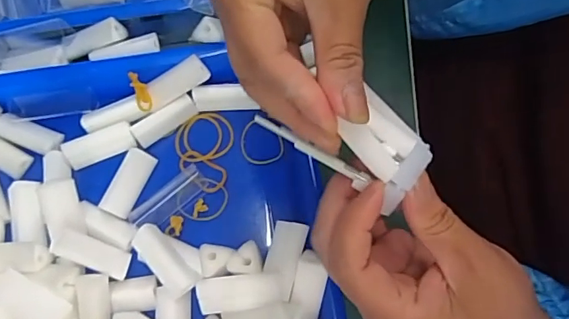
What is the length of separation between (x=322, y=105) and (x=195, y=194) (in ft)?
0.50

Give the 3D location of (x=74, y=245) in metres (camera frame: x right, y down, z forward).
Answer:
(-0.125, 0.051, 0.289)

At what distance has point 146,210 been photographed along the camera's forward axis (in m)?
0.32

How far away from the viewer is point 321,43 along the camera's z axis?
196 mm

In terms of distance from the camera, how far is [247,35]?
0.19 m

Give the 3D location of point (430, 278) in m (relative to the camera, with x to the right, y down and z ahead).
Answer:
(0.065, 0.053, 0.218)

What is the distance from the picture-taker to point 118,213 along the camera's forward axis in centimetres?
32.0

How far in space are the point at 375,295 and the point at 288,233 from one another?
0.316ft

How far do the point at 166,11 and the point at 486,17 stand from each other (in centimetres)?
21.1

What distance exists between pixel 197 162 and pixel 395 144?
6.31 inches

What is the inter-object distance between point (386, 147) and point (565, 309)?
134mm

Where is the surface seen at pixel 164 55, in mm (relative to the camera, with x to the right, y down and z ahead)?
(-81, -71, 330)

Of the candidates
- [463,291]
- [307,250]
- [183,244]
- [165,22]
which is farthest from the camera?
[165,22]

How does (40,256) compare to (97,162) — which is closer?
(40,256)

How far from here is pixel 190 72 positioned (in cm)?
32.5

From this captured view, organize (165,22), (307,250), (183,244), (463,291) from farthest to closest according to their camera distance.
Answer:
(165,22)
(183,244)
(307,250)
(463,291)

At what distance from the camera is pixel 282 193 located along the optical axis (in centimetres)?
32.4

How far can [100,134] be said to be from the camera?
32.8cm

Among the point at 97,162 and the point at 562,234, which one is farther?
the point at 97,162

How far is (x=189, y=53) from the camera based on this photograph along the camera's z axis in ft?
1.07

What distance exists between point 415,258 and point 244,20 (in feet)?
0.48

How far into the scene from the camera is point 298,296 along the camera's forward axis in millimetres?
280

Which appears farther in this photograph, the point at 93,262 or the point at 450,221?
the point at 93,262
